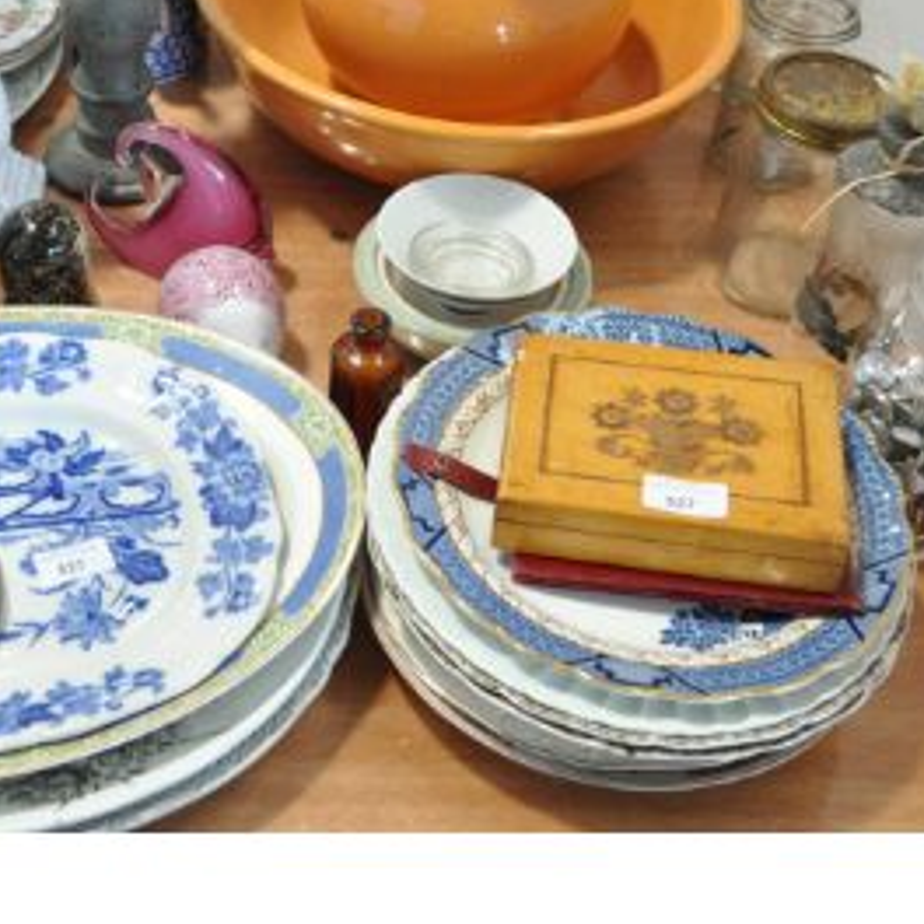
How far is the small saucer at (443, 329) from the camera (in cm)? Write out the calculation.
Edge pixels: (350, 262), (592, 296)
Real size ~ 14.2 cm
Size in the image = sqrt((592 - 350)**2 + (296 - 262)**2) = 244 px
Focal length ~ 1620 px
Distance from the camera = focal length * real size / size in the image = 1620 * 14.2 / 244 = 94.3 cm
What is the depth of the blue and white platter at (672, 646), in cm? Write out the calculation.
Edge pixels: (366, 534), (912, 534)
Real size ~ 24.9 cm
Size in the image = 912 - 366 = 546 px
Distance from the camera = focal length * real size / size in the image = 1620 * 24.9 / 546 = 73.9 cm
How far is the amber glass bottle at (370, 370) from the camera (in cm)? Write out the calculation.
Edge pixels: (368, 306), (362, 453)
Real size ~ 7.9 cm
Size in the image = sqrt((368 - 362)**2 + (453 - 306)**2) = 147 px
Distance from the camera = focal length * real size / size in the image = 1620 * 7.9 / 147 = 87.1 cm
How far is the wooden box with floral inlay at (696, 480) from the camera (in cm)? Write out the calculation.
Edge pixels: (499, 456), (851, 492)
Real size ~ 16.6 cm
Size in the image = sqrt((851 - 499)**2 + (492 - 456)**2) = 354 px
Distance from the camera = focal length * real size / size in the image = 1620 * 16.6 / 354 = 76.0 cm
